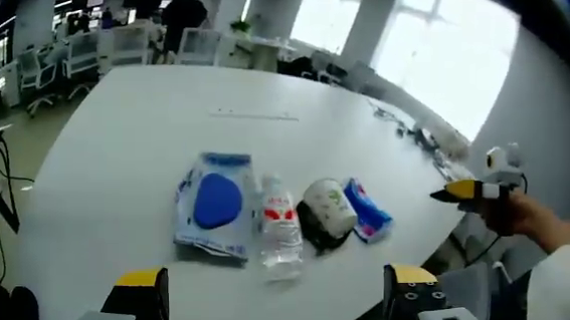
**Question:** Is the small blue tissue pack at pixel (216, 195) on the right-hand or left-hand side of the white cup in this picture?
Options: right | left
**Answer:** left

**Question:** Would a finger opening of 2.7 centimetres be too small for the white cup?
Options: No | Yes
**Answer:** Yes

